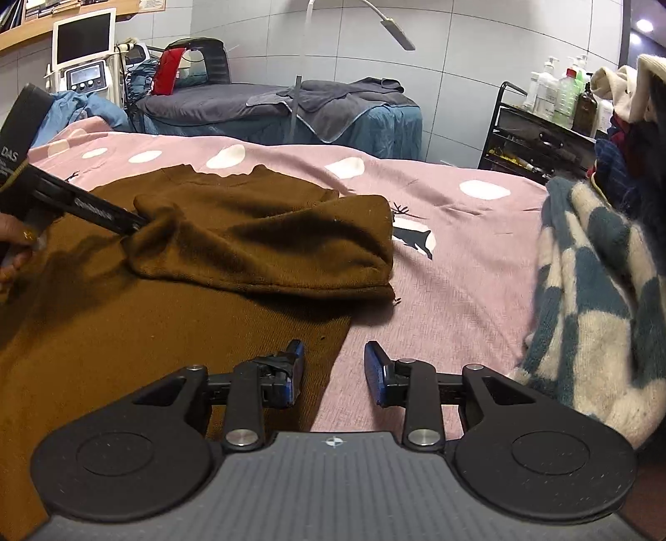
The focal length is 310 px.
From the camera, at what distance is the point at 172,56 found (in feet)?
4.225

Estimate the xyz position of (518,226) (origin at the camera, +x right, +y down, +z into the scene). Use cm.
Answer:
(16.9, -4.2, 25.1)

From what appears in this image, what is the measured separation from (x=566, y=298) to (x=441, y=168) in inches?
13.90

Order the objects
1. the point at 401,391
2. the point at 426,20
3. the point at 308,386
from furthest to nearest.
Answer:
the point at 426,20
the point at 308,386
the point at 401,391

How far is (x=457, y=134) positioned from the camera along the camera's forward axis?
1160 mm

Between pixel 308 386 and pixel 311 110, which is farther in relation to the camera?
pixel 311 110

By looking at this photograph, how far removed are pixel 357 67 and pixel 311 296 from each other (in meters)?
1.498

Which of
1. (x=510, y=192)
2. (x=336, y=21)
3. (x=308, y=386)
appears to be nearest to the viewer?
(x=308, y=386)

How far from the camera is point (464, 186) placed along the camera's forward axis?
0.353m

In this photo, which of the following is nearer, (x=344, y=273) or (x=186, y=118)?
(x=344, y=273)

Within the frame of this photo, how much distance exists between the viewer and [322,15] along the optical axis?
121.7 cm

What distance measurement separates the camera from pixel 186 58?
1.483 m

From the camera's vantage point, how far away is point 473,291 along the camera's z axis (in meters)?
0.195

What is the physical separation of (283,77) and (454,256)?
5.876 ft

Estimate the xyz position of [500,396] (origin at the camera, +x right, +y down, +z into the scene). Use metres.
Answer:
(0.046, 0.035, 0.073)

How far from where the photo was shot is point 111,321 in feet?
0.534

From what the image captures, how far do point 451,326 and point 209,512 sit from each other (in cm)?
16.0

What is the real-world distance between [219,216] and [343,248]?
14.0 centimetres

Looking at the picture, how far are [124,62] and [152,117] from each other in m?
0.370

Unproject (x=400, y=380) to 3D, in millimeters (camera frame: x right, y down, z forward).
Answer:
(20, 33, 90)

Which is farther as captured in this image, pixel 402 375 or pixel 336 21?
pixel 336 21

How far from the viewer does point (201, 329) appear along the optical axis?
16.5 centimetres

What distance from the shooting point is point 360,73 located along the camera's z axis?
128.6 cm
